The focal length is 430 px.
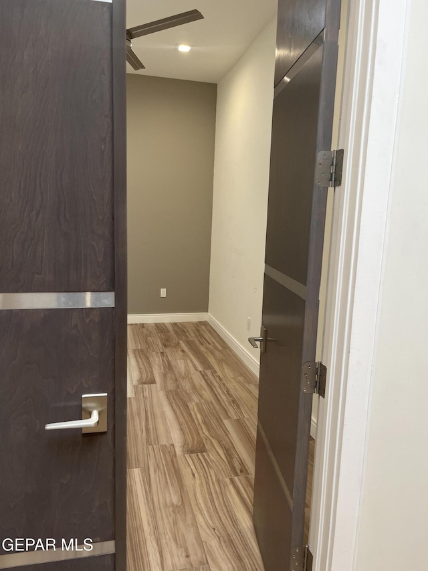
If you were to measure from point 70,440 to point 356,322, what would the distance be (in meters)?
0.79

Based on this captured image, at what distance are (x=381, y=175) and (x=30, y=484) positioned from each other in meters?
1.15

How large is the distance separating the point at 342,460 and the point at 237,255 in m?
3.10

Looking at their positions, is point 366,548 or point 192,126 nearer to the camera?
point 366,548

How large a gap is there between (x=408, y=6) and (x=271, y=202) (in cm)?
81

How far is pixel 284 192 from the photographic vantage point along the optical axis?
1585 millimetres

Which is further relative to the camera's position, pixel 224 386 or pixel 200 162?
pixel 200 162

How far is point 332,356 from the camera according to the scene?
49.6 inches

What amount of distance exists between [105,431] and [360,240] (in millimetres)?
801

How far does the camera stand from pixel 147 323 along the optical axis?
17.1ft

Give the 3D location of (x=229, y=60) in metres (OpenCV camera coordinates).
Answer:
(0.15, -2.18, 4.20)

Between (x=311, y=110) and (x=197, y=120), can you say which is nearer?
(x=311, y=110)

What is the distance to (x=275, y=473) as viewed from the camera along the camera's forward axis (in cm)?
163

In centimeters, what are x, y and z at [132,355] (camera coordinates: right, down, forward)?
(-76, 66, 407)

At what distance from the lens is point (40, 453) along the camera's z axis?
3.27ft

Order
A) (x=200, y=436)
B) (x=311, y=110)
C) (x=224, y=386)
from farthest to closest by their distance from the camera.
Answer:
1. (x=224, y=386)
2. (x=200, y=436)
3. (x=311, y=110)

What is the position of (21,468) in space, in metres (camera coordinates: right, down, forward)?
(-0.44, 0.42, 0.99)

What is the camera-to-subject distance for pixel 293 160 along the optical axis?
1475 mm

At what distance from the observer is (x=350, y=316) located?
3.89 ft

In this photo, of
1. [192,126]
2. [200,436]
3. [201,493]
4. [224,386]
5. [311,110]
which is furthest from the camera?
[192,126]

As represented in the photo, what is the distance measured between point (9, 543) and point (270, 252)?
4.21ft

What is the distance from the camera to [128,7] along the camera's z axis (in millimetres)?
3072

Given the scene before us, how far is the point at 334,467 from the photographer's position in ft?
4.15
